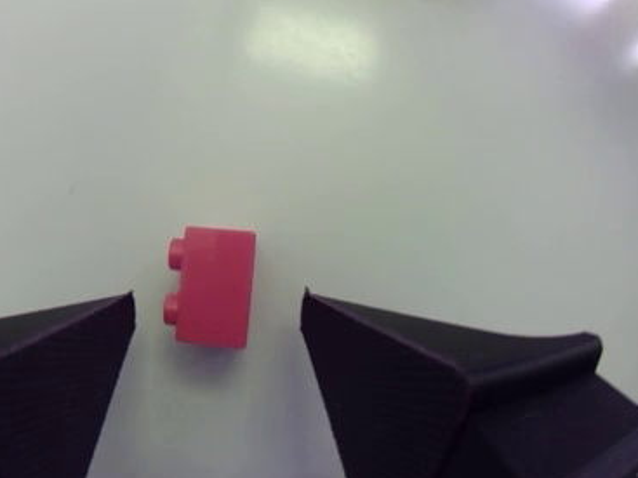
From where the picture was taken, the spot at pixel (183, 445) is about 12.4 centimetres away.
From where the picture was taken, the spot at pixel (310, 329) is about 12.2 centimetres away.
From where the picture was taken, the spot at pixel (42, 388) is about 6.1 centimetres away.
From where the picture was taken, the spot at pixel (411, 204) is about 14.2 centimetres away.
